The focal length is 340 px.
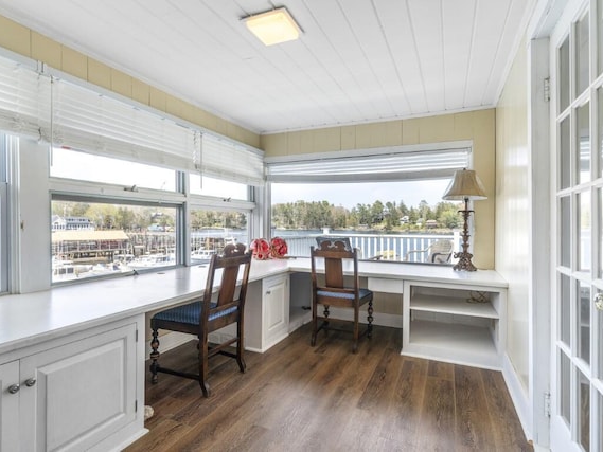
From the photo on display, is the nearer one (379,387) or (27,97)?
(27,97)

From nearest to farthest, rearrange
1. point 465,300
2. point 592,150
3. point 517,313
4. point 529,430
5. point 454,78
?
point 592,150
point 529,430
point 517,313
point 454,78
point 465,300

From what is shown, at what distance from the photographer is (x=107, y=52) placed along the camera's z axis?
2.31 meters

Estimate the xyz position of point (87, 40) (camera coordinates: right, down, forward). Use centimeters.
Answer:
(-136, -118, 217)

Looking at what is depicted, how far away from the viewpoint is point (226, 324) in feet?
8.04

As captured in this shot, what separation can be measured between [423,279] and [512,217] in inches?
33.5

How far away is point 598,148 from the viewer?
1.18 meters

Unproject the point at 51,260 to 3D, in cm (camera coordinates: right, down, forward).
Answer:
(-162, 23, 220)

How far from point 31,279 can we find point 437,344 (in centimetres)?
304

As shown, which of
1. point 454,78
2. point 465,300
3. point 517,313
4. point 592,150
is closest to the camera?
point 592,150

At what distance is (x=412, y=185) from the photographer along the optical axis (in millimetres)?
3768

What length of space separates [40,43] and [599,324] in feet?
10.2

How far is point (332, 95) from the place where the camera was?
3.14 meters

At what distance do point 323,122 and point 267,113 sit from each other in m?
0.68

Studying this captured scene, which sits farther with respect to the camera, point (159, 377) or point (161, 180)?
point (161, 180)

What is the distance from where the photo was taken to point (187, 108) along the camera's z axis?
10.4 feet

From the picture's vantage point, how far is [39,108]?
202cm

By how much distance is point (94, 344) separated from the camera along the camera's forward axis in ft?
5.27

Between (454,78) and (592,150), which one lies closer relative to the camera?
(592,150)

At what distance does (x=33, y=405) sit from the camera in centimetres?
137

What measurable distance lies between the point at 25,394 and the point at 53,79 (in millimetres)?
1801

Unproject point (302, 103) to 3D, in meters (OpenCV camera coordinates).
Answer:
(0.01, -1.20, 3.32)

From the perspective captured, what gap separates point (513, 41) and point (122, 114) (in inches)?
108
